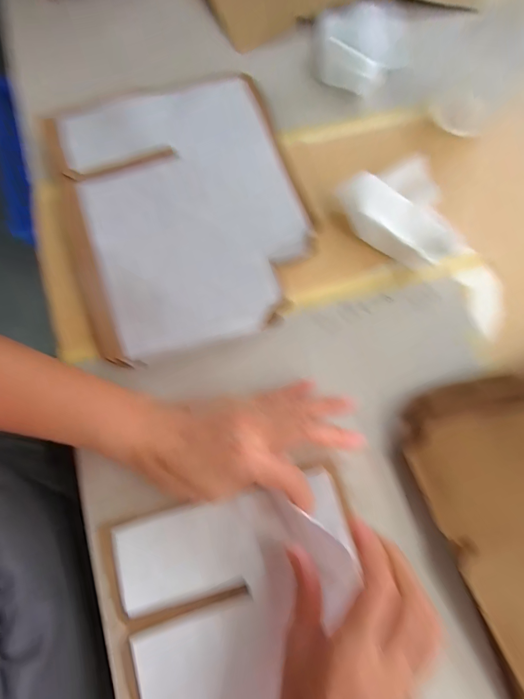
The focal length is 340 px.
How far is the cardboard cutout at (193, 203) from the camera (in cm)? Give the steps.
Endpoints: (145, 91), (219, 340)
Physical span ≈ 23.5 cm
Span in pixels = √((219 - 145)² + (340 - 91)²) = 260 px
Depth = focal length × physical span / span in pixels = 340 × 23.5 / 260 = 30.7 cm
